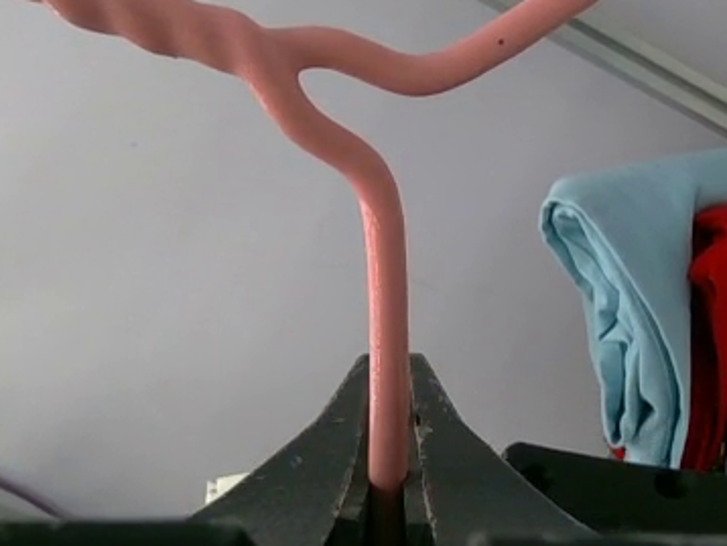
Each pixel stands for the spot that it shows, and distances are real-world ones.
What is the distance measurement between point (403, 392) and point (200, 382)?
74.1cm

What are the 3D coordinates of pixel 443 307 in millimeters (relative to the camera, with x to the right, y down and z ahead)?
(85, 36, 831)

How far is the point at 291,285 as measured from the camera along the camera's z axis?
80.9 cm

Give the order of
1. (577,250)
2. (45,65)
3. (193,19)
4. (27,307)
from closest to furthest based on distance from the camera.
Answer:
(193,19), (577,250), (45,65), (27,307)

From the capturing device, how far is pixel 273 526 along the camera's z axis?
0.072m

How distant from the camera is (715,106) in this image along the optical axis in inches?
29.21

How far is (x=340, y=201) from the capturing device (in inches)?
31.15

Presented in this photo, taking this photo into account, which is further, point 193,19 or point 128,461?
point 128,461

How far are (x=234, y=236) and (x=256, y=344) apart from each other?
0.371ft

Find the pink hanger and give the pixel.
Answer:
(372, 266)

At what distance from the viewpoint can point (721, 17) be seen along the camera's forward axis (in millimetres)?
768

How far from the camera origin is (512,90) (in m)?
0.769

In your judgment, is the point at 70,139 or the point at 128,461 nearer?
the point at 70,139

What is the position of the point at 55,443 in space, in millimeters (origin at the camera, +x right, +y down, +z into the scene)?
(-314, 174, 835)

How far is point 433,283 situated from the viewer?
32.40 inches

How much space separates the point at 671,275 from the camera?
500 mm

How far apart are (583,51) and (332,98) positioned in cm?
24.3

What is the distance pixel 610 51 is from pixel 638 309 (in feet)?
1.072
